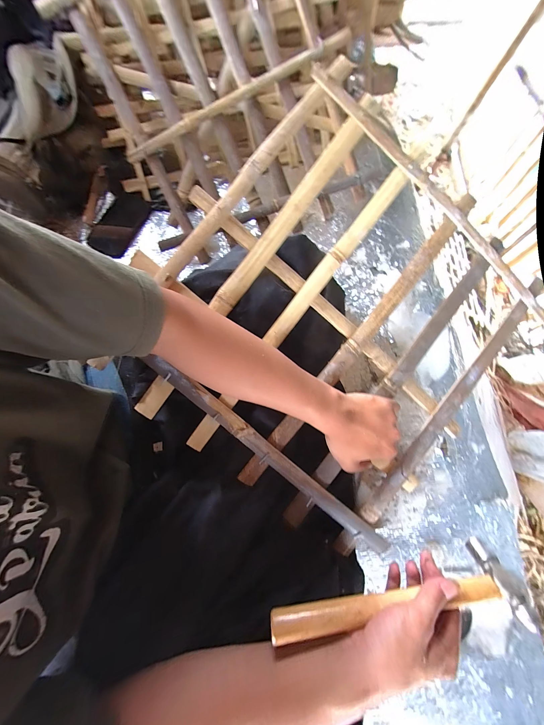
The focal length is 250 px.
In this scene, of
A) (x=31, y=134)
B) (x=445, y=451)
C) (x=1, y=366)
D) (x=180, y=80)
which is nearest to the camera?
(x=1, y=366)

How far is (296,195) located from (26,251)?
0.970ft

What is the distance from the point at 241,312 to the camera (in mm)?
347

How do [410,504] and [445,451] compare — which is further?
[445,451]

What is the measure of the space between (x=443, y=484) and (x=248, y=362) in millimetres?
454

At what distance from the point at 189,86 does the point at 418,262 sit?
0.579 metres

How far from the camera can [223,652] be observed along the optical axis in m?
0.262

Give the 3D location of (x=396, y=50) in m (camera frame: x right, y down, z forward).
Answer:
(0.709, -1.770, 1.434)

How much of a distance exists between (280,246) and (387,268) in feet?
1.014

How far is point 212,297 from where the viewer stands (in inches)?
13.57

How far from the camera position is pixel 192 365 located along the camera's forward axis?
293 millimetres

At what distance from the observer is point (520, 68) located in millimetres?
995

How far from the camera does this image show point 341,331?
368mm

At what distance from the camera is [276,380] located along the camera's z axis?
0.995ft

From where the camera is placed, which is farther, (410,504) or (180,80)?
(180,80)

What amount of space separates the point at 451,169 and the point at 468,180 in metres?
0.119

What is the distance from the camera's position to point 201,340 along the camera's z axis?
0.921ft

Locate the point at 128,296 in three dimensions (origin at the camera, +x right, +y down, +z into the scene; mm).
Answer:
(-127, -58, 229)

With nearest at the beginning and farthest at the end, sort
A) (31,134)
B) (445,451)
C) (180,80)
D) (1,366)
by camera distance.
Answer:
(1,366)
(445,451)
(180,80)
(31,134)

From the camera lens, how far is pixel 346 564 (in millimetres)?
364

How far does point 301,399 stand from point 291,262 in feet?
0.636

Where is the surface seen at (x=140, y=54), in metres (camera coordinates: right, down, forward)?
(-0.256, -0.605, 0.509)

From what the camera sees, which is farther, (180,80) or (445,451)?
(180,80)
